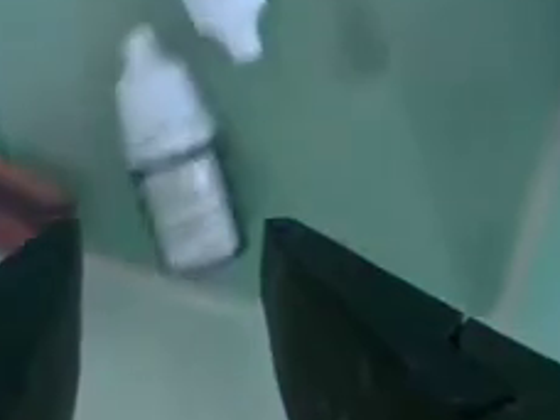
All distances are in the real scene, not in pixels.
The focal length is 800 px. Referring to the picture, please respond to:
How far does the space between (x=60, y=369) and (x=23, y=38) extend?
108 millimetres

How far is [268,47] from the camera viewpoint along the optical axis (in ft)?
0.543

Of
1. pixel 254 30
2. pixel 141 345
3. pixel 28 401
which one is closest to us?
pixel 28 401

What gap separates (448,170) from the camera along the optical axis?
16.8 cm

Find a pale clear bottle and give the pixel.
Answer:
[175,151]

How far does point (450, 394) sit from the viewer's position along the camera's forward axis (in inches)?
2.78

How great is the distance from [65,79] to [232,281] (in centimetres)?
5.8

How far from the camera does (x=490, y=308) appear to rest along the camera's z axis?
175 millimetres

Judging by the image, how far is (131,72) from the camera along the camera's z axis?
16.8 cm

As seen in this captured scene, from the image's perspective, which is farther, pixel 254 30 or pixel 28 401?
pixel 254 30

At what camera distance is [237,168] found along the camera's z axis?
17.3 cm

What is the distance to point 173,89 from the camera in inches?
6.61

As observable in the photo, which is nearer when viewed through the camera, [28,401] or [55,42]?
[28,401]

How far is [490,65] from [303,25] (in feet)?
0.118

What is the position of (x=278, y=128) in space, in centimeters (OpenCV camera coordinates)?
(-0.1, -1.7, 17.0)

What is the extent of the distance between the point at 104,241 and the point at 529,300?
89 millimetres

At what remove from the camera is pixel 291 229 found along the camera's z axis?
11.1 cm

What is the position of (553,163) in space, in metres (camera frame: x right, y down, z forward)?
(0.051, -0.009, 0.166)
